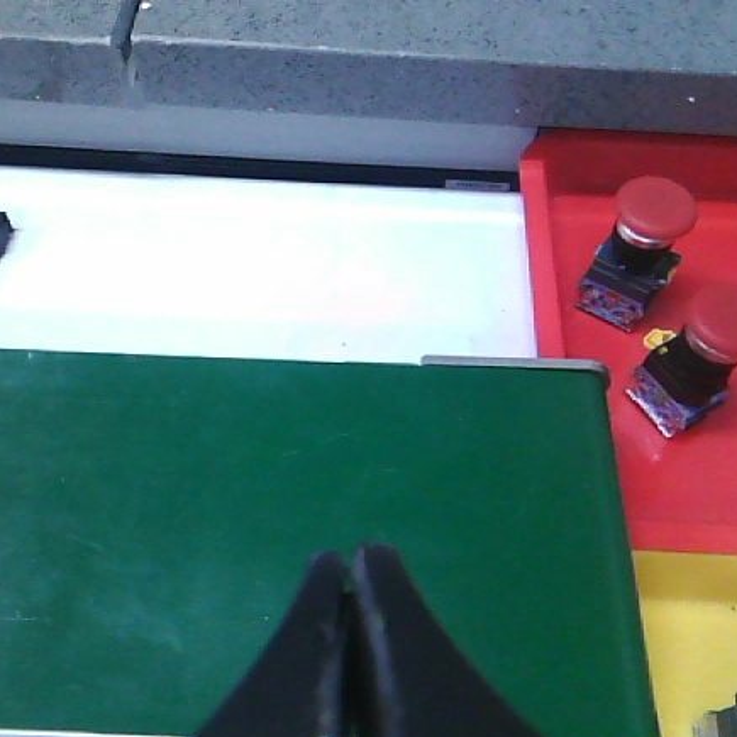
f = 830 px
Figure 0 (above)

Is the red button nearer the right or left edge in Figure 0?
right
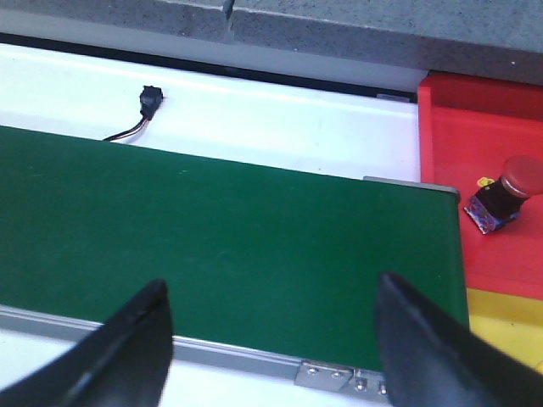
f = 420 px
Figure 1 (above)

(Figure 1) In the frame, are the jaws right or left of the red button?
left
